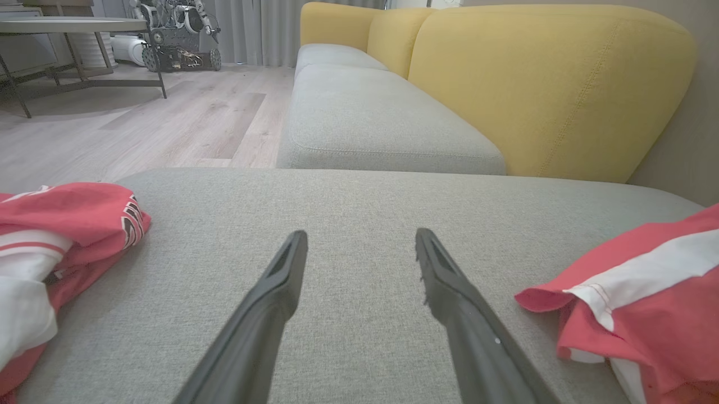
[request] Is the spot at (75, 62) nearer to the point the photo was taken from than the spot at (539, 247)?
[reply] no
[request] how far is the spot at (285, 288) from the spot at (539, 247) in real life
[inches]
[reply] 12.3
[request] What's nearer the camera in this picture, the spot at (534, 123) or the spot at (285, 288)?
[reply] spot at (285, 288)
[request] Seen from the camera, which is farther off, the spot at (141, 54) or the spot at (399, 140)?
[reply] spot at (141, 54)
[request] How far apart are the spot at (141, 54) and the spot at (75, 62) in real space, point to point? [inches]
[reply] 28.7
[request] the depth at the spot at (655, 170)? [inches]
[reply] 25.7
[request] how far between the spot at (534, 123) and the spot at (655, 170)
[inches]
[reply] 13.3
